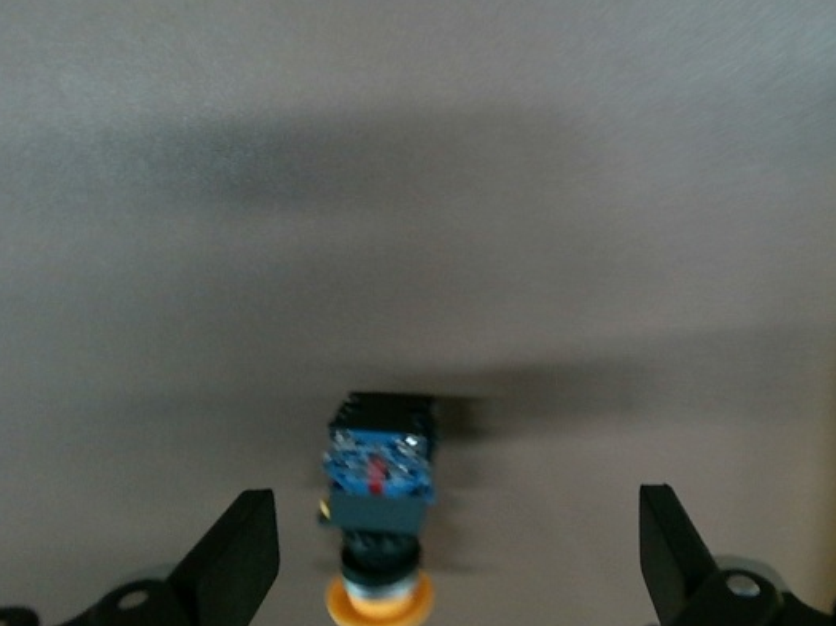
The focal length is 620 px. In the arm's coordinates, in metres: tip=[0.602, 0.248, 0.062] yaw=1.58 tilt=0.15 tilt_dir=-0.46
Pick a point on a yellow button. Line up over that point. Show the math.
Yellow button: pixel (376, 516)
Going straight down, the gripper lands at: (479, 394)
Error right in the image ≈ -0.033 m
Error up in the image ≈ -0.033 m
Image right, in the arm's axes = (cos(yaw), sin(yaw)) = (cos(1.58), sin(1.58)) = (-0.009, 1.000)
Image up, in the arm's axes = (-sin(yaw), cos(yaw)) = (-1.000, -0.009)
Move = error right × image right + error up × image up = -0.033 × (-0.009, 1.000) + (-0.033) × (-1.000, -0.009) = (0.033, -0.033) m
Target = tip + move = (0.602, 0.248) + (0.033, -0.033) = (0.635, 0.215) m
Length of the move = √(0.033² + (-0.033)²) = 0.047 m
Already lined up (within 0.02 m)? 0.047 ≥ 0.02, so no
